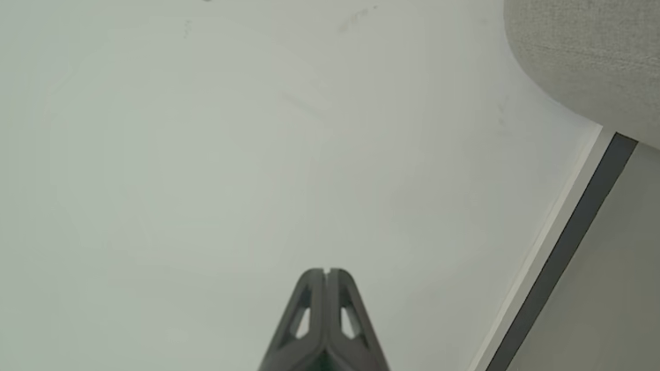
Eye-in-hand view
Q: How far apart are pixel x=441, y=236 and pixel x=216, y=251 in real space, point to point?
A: approximately 13.0 inches
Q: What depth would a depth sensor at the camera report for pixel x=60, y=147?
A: approximately 21.6 inches
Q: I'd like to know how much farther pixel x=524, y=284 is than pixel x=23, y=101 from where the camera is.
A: approximately 5.3 inches
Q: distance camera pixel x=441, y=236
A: approximately 24.6 inches
